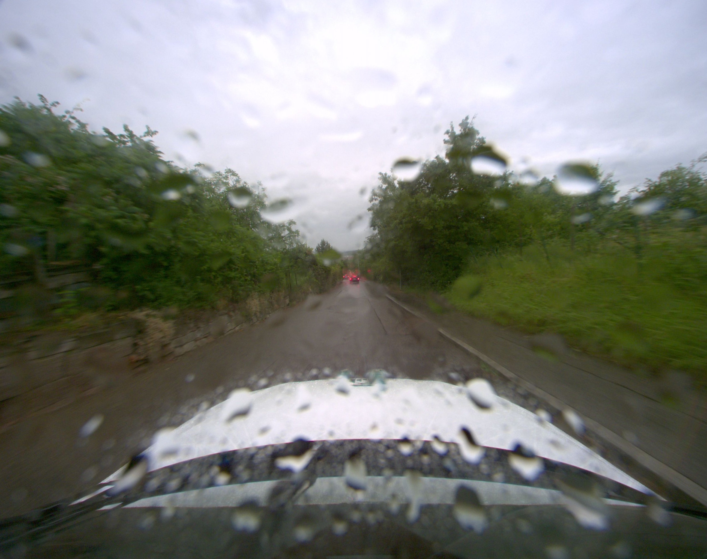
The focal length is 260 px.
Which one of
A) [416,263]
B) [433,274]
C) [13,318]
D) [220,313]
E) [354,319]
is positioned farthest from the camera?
[416,263]

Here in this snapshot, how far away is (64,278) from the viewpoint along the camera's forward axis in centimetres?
353

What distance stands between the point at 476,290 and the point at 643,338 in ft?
18.1

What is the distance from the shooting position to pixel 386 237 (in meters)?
19.9

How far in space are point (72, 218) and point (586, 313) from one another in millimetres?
7998

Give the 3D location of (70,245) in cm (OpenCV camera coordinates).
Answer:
(-419, -46, 385)

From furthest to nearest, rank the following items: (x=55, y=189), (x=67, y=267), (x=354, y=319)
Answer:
(x=354, y=319) > (x=55, y=189) > (x=67, y=267)

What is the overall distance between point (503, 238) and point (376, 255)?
1324 inches

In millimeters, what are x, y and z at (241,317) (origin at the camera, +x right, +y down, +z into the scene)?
(-3369, 1109, 7625)

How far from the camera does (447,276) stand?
498 inches

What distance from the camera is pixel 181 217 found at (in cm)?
553

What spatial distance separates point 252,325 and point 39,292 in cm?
471

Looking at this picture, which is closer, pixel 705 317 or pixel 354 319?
pixel 705 317

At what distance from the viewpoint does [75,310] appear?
355cm

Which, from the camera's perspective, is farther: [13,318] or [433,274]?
[433,274]

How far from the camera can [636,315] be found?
370 cm

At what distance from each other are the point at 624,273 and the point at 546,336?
1.62 metres

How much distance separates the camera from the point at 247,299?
27.5ft

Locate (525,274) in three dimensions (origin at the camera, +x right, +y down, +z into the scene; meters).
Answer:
(4.47, -0.08, 7.10)

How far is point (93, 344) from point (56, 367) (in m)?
0.41

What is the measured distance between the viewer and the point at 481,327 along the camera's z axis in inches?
257

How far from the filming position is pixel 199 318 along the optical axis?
5609 mm
